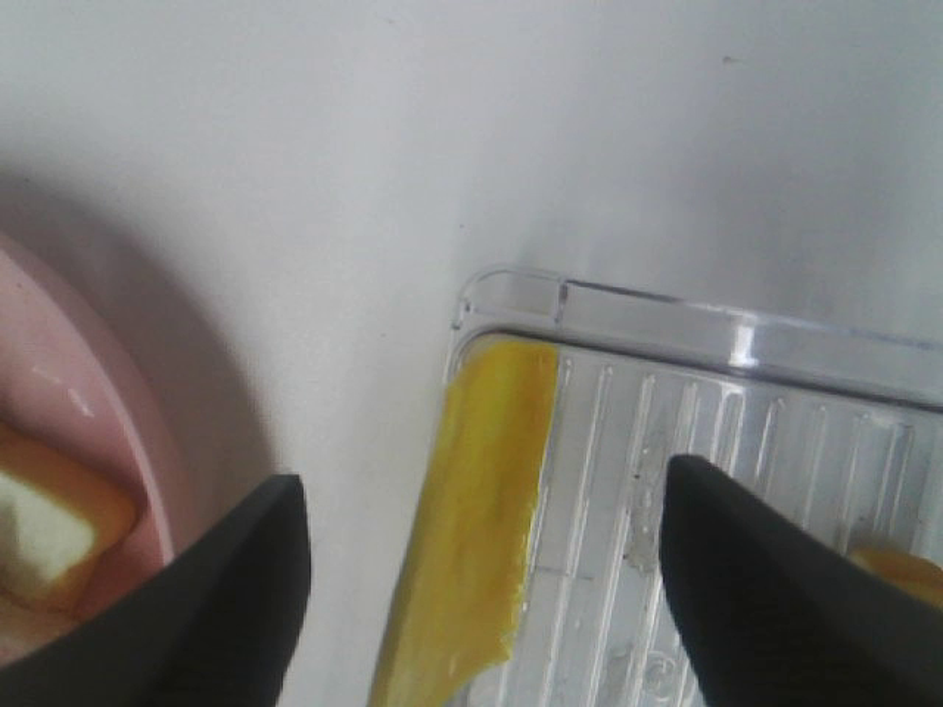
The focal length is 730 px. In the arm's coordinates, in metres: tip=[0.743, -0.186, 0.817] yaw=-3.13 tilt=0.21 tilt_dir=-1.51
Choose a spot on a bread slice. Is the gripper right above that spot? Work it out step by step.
Bread slice: pixel (64, 514)
Where the gripper would land: (468, 412)
Offset right in the image ~ -0.094 m
Offset up in the image ~ -0.021 m
Image right, in the arm's axes = (cos(yaw), sin(yaw)) = (cos(-3.13), sin(-3.13)) = (-1.000, -0.012)
Image up, in the arm's axes = (-sin(yaw), cos(yaw)) = (0.012, -1.000)
Move = offset right * image right + offset up * image up = -0.094 * (-1.000, -0.012) + (-0.021) * (0.012, -1.000) = (0.094, 0.022) m
New position = tip + move = (0.743, -0.186) + (0.094, 0.022) = (0.837, -0.164) m
Distance to move = sqrt(0.094**2 + 0.022**2) = 0.097 m
Lined up (within 0.02 m)? 0.097 >= 0.02, so no
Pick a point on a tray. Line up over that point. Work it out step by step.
Tray: pixel (819, 416)
Where the gripper would land: (468, 412)
Offset right in the image ~ 0.092 m
Offset up in the image ~ -0.002 m
Image right, in the arm's axes = (cos(yaw), sin(yaw)) = (cos(-3.13), sin(-3.13)) = (-1.000, -0.012)
Image up, in the arm's axes = (-sin(yaw), cos(yaw)) = (0.012, -1.000)
Move = offset right * image right + offset up * image up = 0.092 * (-1.000, -0.012) + (-0.002) * (0.012, -1.000) = (-0.092, 0.001) m
New position = tip + move = (0.743, -0.186) + (-0.092, 0.001) = (0.651, -0.185) m
Distance to move = sqrt((-0.092)**2 + 0.001**2) = 0.092 m
Lined up before moving (within 0.02 m)? 0.092 >= 0.02, so no
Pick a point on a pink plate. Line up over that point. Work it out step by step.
Pink plate: pixel (74, 391)
Where the gripper would land: (468, 412)
Offset right in the image ~ -0.101 m
Offset up in the image ~ 0.003 m
Image right, in the arm's axes = (cos(yaw), sin(yaw)) = (cos(-3.13), sin(-3.13)) = (-1.000, -0.012)
Image up, in the arm's axes = (-sin(yaw), cos(yaw)) = (0.012, -1.000)
Move = offset right * image right + offset up * image up = -0.101 * (-1.000, -0.012) + 0.003 * (0.012, -1.000) = (0.101, -0.002) m
New position = tip + move = (0.743, -0.186) + (0.101, -0.002) = (0.844, -0.188) m
Distance to move = sqrt(0.101**2 + (-0.002)**2) = 0.101 m
Lined up before moving (within 0.02 m)? 0.101 >= 0.02, so no
